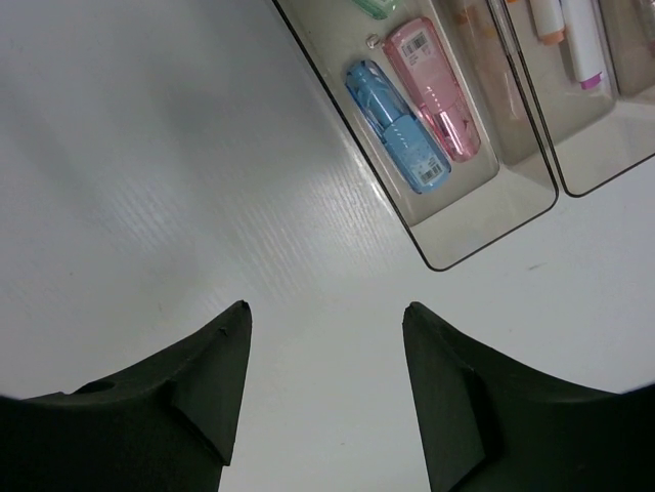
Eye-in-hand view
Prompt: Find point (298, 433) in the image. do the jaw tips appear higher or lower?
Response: Higher.

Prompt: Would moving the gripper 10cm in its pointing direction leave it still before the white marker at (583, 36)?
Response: Yes.

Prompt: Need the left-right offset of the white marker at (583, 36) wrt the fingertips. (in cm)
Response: 14.0 right

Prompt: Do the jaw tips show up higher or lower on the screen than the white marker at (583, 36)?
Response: Lower.

